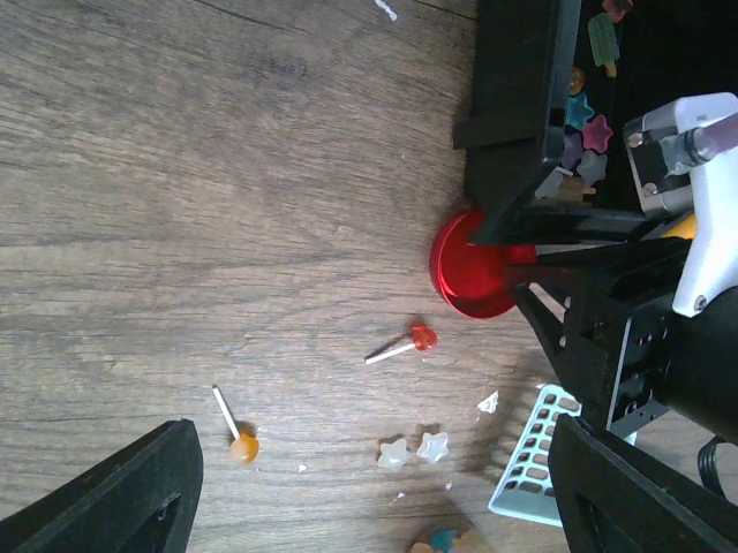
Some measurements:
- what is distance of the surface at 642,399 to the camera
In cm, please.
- ~18.4 centimetres
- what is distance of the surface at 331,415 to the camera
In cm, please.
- ~25.4 centimetres
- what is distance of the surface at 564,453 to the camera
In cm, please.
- ~8.8 centimetres
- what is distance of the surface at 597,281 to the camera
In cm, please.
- ~18.2 centimetres
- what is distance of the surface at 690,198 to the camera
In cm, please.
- ~15.9 centimetres
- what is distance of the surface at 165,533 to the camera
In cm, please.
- ~8.1 centimetres
